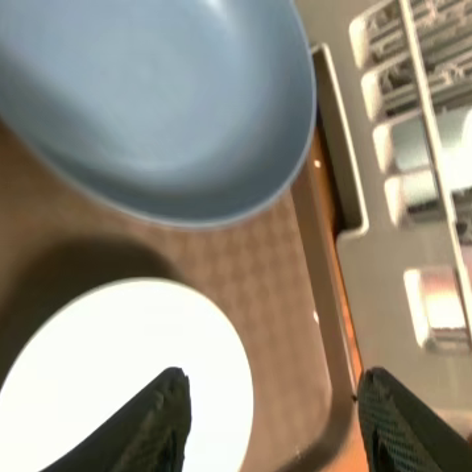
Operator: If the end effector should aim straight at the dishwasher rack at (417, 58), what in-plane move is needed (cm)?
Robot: 9.7 cm to the right and 5.5 cm up, roughly.
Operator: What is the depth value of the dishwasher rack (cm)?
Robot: About 28.5 cm from the camera.
